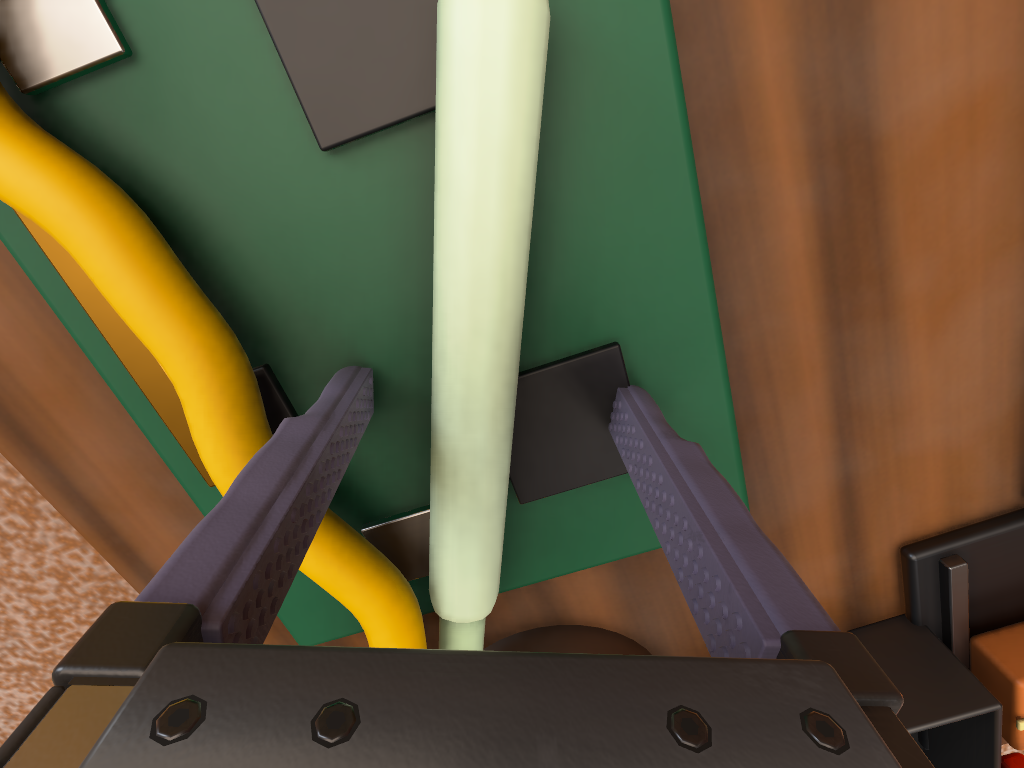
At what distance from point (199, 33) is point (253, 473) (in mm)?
112

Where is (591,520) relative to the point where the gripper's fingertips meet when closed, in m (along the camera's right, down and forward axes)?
(0.037, 0.048, 0.024)

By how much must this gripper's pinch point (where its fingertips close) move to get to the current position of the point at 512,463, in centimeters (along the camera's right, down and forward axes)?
(0.6, 2.3, 0.7)

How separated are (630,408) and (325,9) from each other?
0.433 ft

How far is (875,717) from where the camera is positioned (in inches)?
2.63

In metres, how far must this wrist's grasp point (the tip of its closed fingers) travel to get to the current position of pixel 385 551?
0.076

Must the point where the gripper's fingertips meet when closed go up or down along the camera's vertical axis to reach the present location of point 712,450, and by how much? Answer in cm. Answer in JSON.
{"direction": "down", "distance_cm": 2.0}

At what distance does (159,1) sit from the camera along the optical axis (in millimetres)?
121

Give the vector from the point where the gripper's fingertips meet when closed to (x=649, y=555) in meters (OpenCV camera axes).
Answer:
(0.065, 0.069, 0.043)

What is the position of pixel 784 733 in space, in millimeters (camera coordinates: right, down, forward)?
(29, 38, 53)

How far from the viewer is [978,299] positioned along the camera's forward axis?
6.73 inches

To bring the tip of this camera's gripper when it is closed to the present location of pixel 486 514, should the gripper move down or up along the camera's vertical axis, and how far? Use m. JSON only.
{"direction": "down", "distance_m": 0.037}

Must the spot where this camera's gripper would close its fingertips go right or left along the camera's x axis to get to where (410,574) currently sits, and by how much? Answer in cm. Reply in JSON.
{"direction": "left", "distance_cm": 3.4}

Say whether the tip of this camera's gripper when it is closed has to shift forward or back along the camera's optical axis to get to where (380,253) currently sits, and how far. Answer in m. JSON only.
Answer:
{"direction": "back", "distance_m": 0.020}

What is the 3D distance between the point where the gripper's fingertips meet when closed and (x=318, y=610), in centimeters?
12.2

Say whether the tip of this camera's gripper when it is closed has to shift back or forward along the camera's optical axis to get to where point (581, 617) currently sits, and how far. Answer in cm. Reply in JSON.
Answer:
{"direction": "forward", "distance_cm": 5.6}

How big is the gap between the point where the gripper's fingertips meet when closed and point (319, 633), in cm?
13.3

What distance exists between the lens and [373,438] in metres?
0.173

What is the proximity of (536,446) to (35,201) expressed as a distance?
0.148m

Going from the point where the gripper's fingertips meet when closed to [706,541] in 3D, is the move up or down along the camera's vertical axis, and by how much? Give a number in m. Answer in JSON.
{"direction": "down", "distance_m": 0.026}
